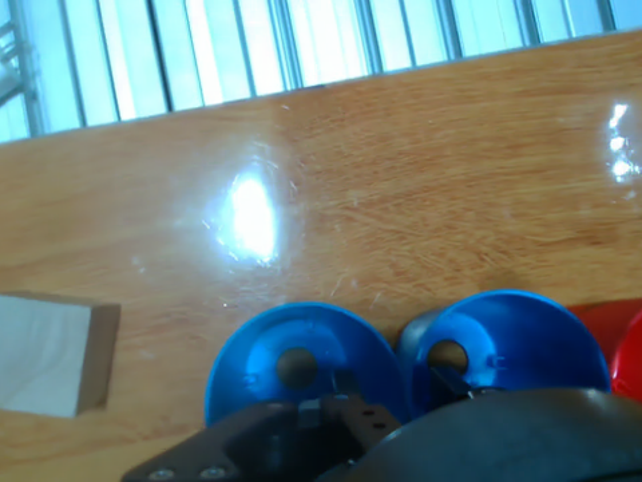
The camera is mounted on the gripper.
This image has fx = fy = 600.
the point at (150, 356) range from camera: 31 centimeters
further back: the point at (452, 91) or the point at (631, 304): The point at (452, 91)
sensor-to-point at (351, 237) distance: 32 centimeters
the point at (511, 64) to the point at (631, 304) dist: 15 centimeters
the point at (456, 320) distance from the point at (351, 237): 7 centimeters
